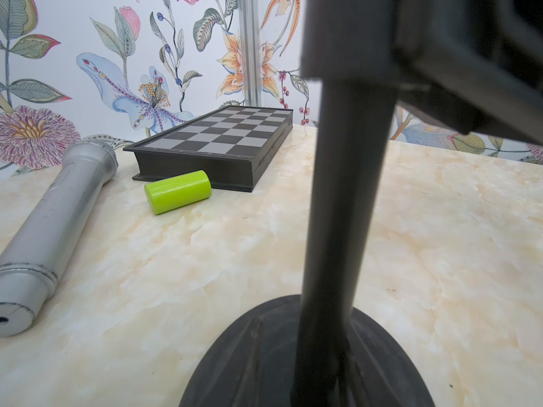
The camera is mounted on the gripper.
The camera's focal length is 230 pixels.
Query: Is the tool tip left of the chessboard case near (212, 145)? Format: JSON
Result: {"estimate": false}
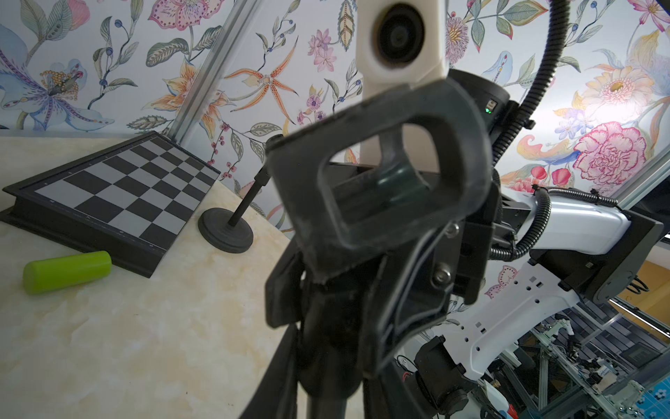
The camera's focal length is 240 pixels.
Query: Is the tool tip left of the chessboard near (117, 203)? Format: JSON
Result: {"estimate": false}
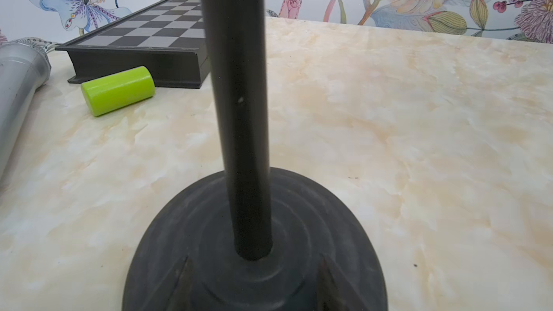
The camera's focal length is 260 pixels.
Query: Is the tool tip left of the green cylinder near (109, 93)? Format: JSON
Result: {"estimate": false}
